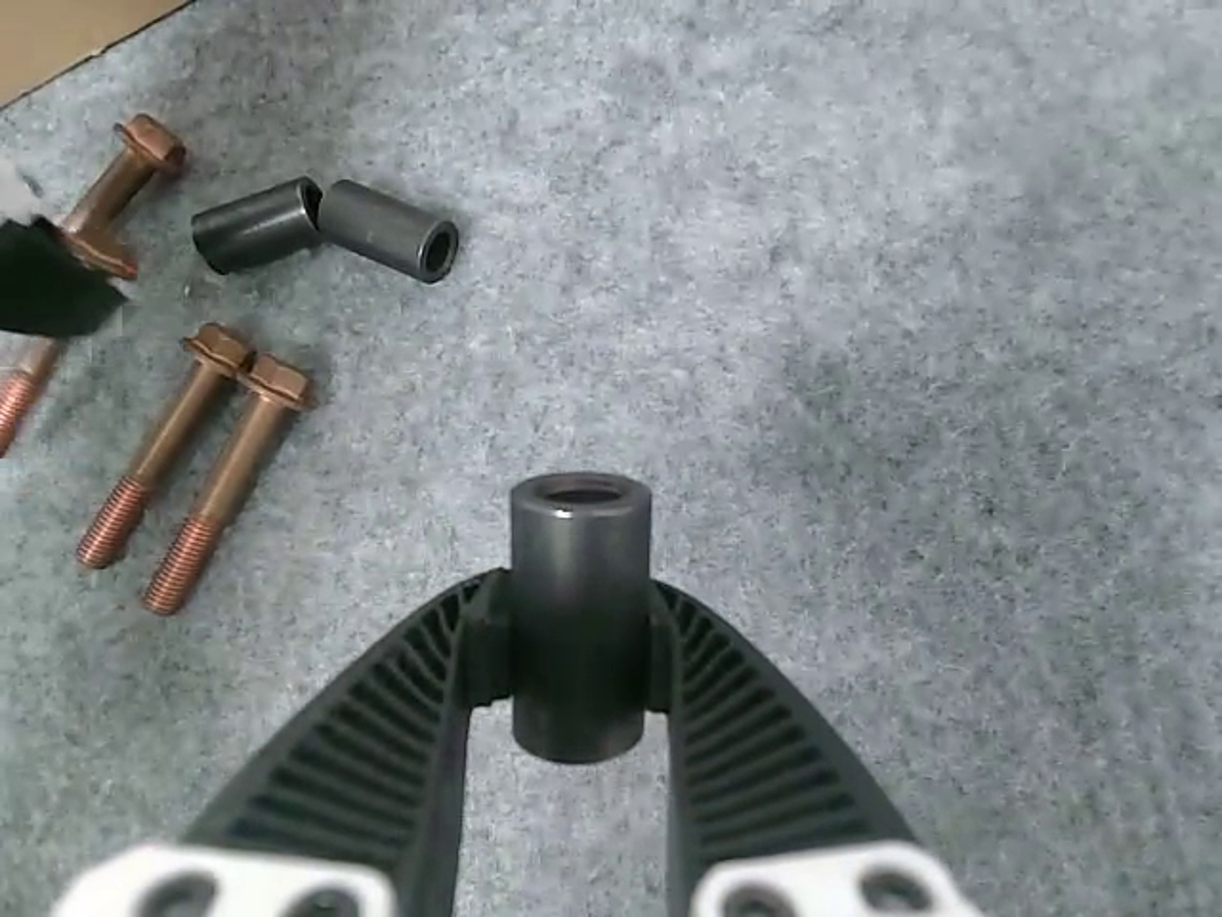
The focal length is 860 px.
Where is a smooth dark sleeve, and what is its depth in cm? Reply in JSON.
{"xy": [577, 564], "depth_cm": 11.3}
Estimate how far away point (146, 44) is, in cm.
27.4
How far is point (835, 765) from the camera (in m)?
0.091
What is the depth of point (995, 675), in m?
0.196
